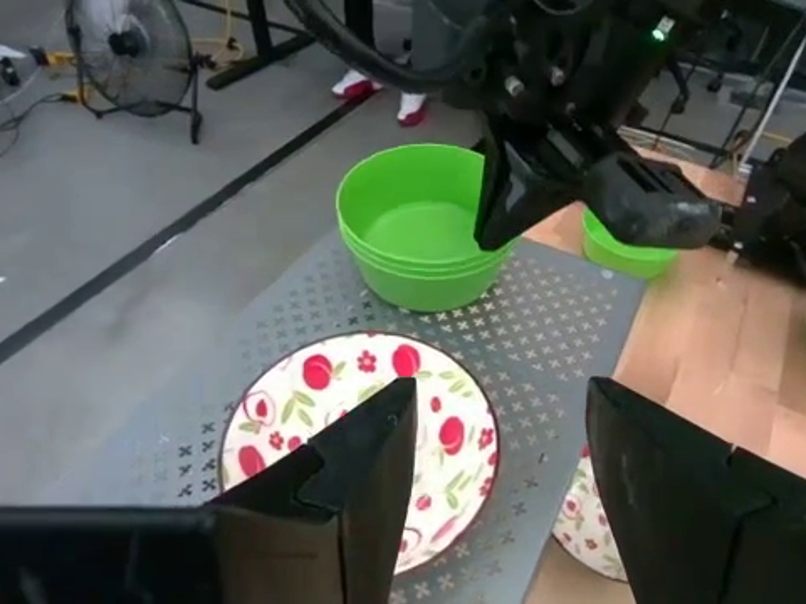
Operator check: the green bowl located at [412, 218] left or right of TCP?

left

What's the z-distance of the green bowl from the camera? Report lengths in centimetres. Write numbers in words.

forty centimetres

